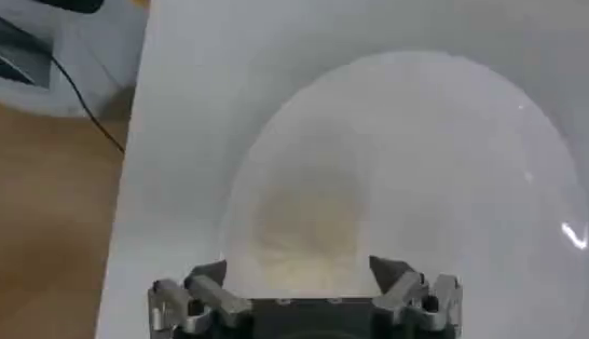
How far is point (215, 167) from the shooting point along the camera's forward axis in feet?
0.912

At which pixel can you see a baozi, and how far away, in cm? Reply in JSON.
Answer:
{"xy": [305, 234], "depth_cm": 28.3}

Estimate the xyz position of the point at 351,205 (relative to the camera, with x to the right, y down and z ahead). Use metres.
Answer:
(0.046, 0.030, 0.290)

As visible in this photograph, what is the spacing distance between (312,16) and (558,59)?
229mm

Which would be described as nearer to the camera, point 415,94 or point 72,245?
point 415,94

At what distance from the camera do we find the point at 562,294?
308 mm

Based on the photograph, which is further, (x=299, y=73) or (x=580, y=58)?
(x=580, y=58)

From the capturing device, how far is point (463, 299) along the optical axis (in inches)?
11.99

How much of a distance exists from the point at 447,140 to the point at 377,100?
72 mm

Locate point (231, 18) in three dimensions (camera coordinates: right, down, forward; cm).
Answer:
(-5.0, -11.9, 28.1)

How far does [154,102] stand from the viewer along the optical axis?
27.1cm

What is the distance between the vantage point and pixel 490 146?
302 millimetres

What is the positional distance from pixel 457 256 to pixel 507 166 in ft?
0.288

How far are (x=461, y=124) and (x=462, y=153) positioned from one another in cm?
2.5

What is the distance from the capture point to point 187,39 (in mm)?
275

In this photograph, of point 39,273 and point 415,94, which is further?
point 39,273

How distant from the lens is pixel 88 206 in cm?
95.4

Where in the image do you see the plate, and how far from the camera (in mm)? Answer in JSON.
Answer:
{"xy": [476, 173], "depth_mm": 305}

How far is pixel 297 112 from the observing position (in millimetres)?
268
